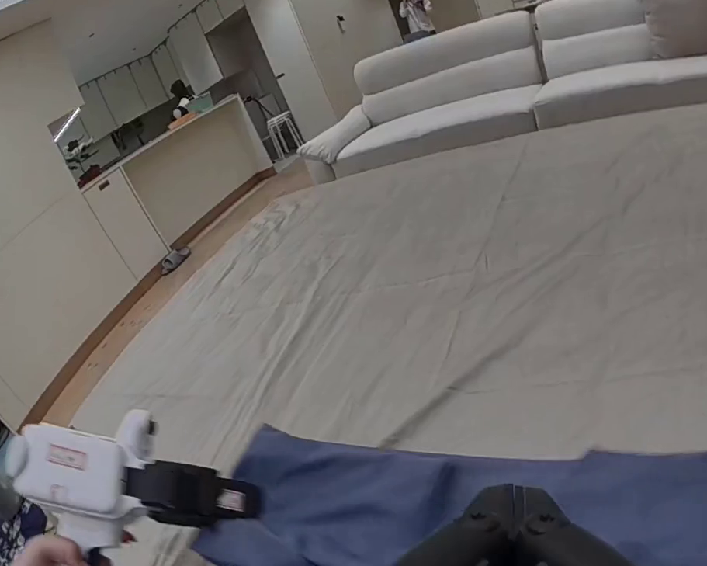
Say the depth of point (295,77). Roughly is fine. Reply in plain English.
The estimated depth of point (295,77) from the camera is 5.0 m.
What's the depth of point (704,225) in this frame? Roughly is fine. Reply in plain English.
From the viewpoint of this photo, point (704,225) is 0.4 m away.
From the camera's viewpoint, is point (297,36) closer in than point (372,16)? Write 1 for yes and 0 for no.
1
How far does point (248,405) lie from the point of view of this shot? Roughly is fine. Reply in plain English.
Seen from the camera, point (248,405) lies at a depth of 0.6 m.
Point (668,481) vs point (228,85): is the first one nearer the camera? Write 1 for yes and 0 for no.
1
